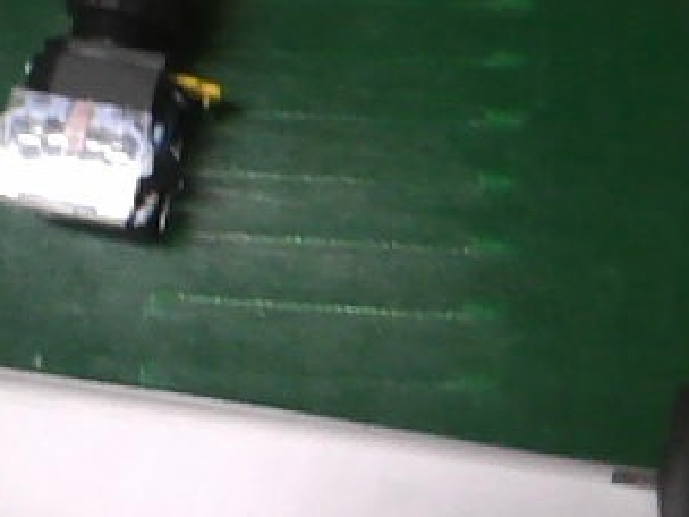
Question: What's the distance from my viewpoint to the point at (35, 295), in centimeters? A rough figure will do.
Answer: Somewhere near 26 cm.

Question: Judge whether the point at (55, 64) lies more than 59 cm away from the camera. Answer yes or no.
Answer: no

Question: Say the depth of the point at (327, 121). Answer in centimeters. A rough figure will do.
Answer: Its depth is about 26 cm.

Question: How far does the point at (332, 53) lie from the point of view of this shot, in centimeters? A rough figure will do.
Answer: 27 cm.

